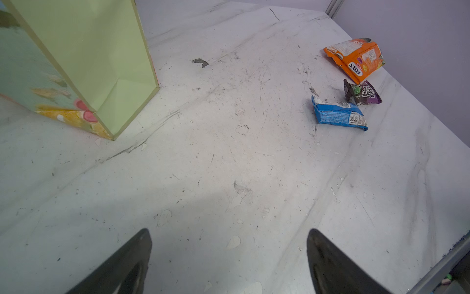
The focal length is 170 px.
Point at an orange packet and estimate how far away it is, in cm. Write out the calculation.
Position in the image: (356, 54)
Endpoints: (345, 41), (370, 73)
Span in the image = sqrt((370 - 345)^2 + (73 - 41)^2) = 41 px
Physical span: about 10.8 cm
Depth = focal length * physical span / span in the image = 170 * 10.8 / 41 = 44.8 cm
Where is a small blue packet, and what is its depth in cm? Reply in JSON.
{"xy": [340, 113], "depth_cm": 32.2}
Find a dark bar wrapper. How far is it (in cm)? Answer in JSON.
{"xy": [361, 94], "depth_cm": 35.4}
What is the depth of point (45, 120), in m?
0.21
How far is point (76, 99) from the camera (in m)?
0.16
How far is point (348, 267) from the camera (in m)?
0.07
